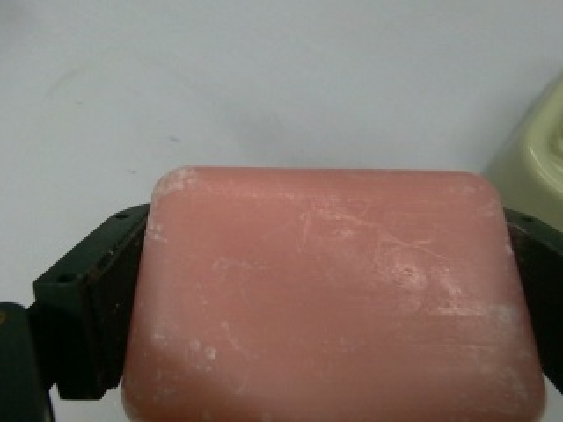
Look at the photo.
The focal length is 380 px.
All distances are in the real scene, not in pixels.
point (416, 122) → point (444, 349) length: 12.2 centimetres.
more remote of point (444, 349) and point (134, 139): Point (134, 139).
depth of point (416, 122): 16.4 centimetres.
